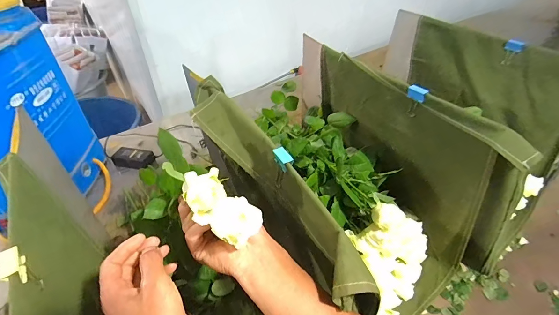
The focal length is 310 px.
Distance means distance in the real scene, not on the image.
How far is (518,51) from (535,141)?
0.226 metres

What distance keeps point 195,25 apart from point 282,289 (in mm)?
1229

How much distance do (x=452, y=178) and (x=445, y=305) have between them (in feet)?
3.441

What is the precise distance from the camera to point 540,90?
0.681 metres

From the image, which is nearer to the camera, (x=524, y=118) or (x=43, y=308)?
(x=43, y=308)

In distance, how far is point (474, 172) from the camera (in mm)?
520

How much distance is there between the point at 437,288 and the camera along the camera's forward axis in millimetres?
661

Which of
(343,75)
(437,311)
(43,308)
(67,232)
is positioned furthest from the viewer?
(437,311)

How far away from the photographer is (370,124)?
0.673 meters

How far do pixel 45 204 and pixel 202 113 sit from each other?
10.31 inches

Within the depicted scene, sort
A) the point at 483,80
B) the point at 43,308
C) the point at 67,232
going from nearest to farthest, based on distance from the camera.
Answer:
1. the point at 43,308
2. the point at 67,232
3. the point at 483,80

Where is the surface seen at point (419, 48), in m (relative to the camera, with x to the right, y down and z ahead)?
(0.406, -0.317, 0.900)

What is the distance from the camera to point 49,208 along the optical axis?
1.524ft

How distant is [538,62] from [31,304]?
935mm

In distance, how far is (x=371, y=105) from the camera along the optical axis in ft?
2.094

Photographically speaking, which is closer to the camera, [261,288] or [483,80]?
[261,288]

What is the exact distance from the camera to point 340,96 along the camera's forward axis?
71.6 cm

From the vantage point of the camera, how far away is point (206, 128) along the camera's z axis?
52.4 cm

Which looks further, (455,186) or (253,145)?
(455,186)

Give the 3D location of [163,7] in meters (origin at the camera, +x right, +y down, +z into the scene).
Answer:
(-0.447, -0.578, 1.210)

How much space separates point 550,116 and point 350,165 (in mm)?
470

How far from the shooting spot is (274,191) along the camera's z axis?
0.457 meters

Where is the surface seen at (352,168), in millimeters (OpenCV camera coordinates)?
(157, 24, 666)
